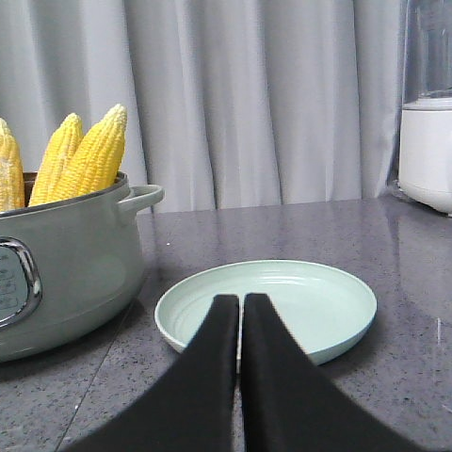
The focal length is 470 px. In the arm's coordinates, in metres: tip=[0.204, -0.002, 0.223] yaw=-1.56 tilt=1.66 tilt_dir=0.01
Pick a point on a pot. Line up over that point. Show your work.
Pot: at (35, 272)
Spot straight below the gripper: below the image
Gap right in the image ≈ -0.165 m
Gap up in the image ≈ 0.241 m
Image right, in the arm's axes = (cos(yaw), sin(yaw)) = (cos(-1.56), sin(-1.56)) = (0.011, -1.000)
Image up, in the arm's axes = (-sin(yaw), cos(yaw)) = (1.000, 0.011)
Move = gap right × image right + gap up × image up = -0.165 × (0.011, -1.000) + 0.241 × (1.000, 0.011) = (0.239, 0.168) m
Goal = tip + move = (0.204, -0.002) + (0.239, 0.168) = (0.443, 0.166) m
Distance to move = √(0.239² + 0.168²) = 0.292 m
Lined up before the move (within 0.02 m)? 0.292 ≥ 0.02, so no
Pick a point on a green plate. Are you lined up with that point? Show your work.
Green plate: at (317, 302)
Spot straight below the gripper: below the image
Gap right in the image ≈ 0.071 m
Gap up in the image ≈ 0.305 m
Image right, in the arm's axes = (cos(yaw), sin(yaw)) = (cos(-1.56), sin(-1.56)) = (0.011, -1.000)
Image up, in the arm's axes = (-sin(yaw), cos(yaw)) = (1.000, 0.011)
Move = gap right × image right + gap up × image up = 0.071 × (0.011, -1.000) + 0.305 × (1.000, 0.011) = (0.306, -0.068) m
Goal = tip + move = (0.204, -0.002) + (0.306, -0.068) = (0.510, -0.070) m
Distance to move = √(0.306² + (-0.068)²) = 0.313 m
Lined up (within 0.02 m)? 0.313 ≥ 0.02, so no
